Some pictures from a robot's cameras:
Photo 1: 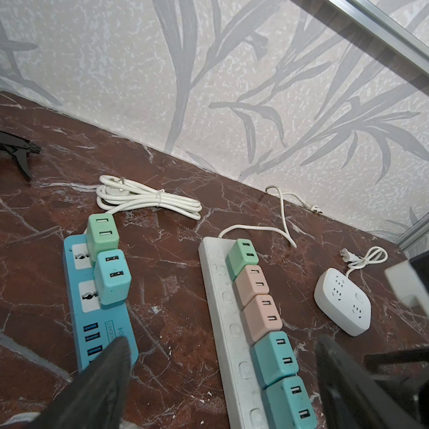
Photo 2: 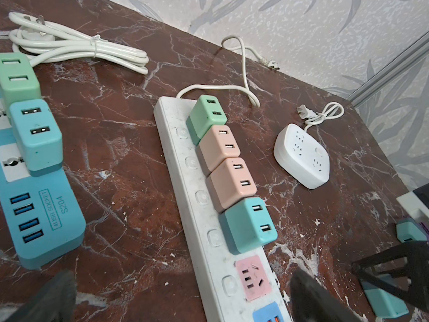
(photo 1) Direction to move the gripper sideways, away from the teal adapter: left.
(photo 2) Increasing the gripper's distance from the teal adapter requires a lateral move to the right.
